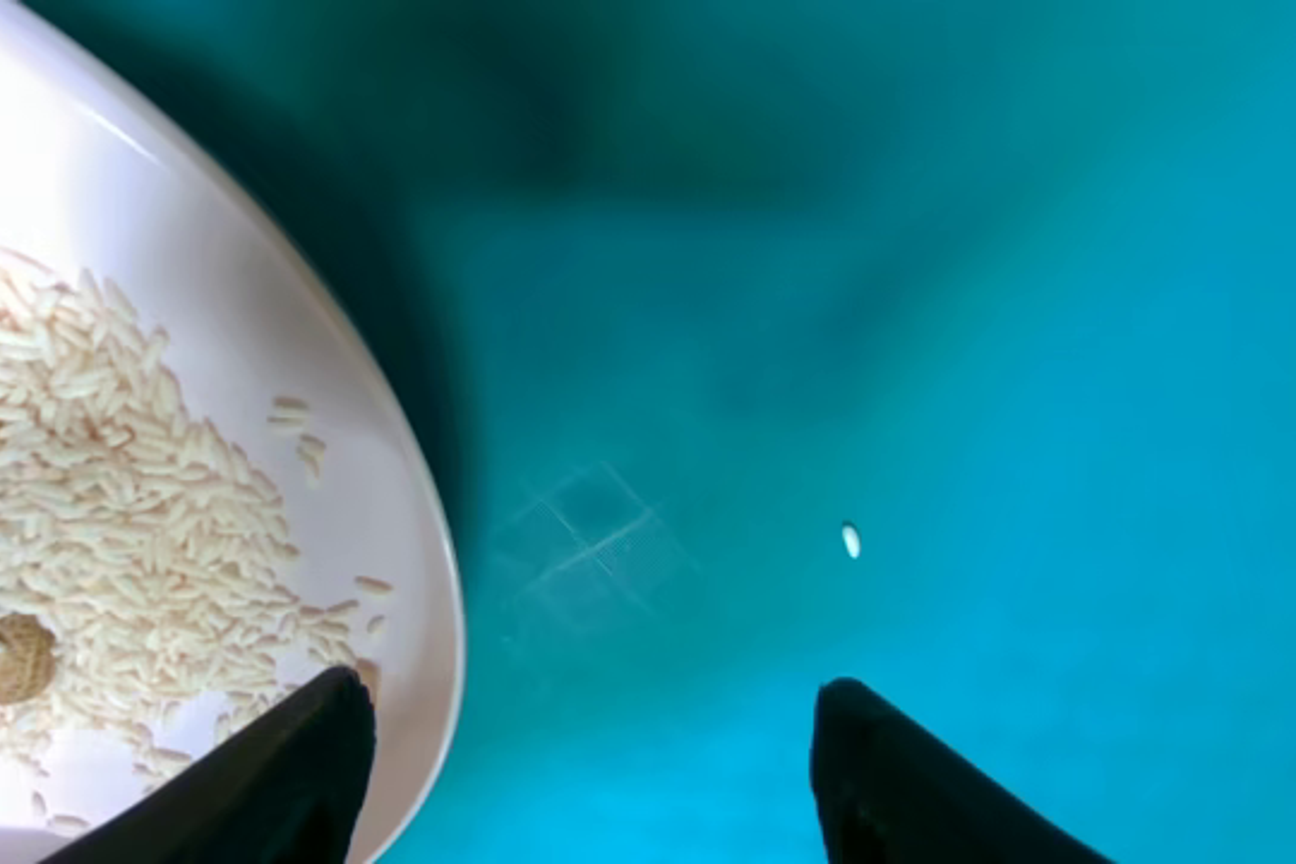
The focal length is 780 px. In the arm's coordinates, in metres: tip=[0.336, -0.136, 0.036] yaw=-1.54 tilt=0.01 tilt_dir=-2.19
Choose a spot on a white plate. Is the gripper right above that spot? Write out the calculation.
White plate: at (78, 183)
Spot straight below the gripper: (589, 528)
Offset right in the picture: about -0.067 m
Offset up in the picture: about 0.057 m
Picture right, in the arm's axes = (cos(yaw), sin(yaw)) = (cos(-1.54), sin(-1.54)) = (0.031, -1.000)
Picture up, in the arm's axes = (-sin(yaw), cos(yaw)) = (1.000, 0.031)
Move = offset right * picture right + offset up * picture up = -0.067 * (0.031, -1.000) + 0.057 * (1.000, 0.031) = (0.055, 0.069) m
Goal = tip + move = (0.336, -0.136) + (0.055, 0.069) = (0.391, -0.067) m
Length of the move = sqrt(0.055^2 + 0.069^2) = 0.088 m
Lined up (within 0.02 m)? 0.088 >= 0.02, so no
